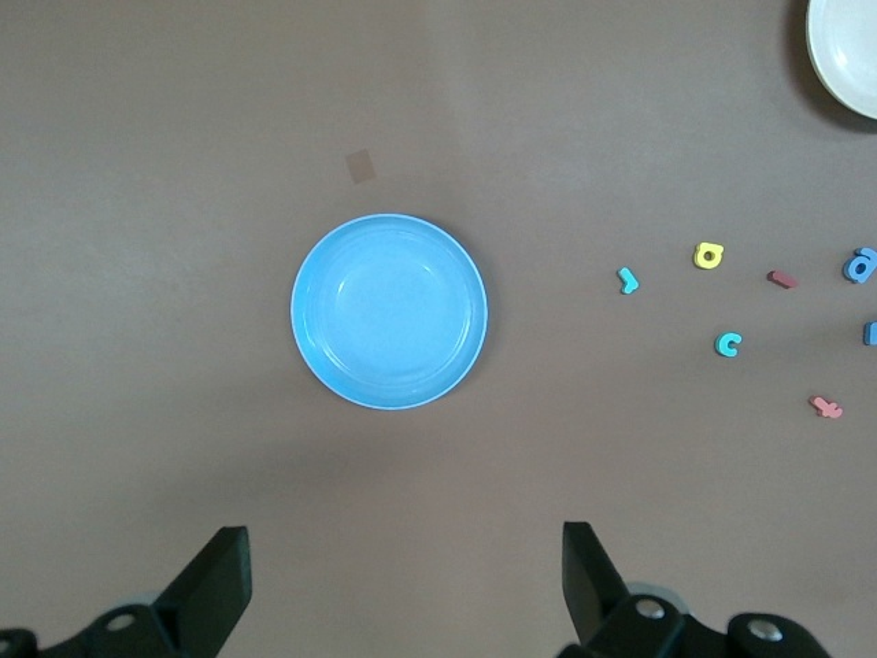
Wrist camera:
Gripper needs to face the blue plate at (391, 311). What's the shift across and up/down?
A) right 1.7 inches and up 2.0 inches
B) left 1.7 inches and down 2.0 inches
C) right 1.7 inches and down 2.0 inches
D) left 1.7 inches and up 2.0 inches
D
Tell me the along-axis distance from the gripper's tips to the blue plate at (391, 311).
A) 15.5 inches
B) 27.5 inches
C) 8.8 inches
A
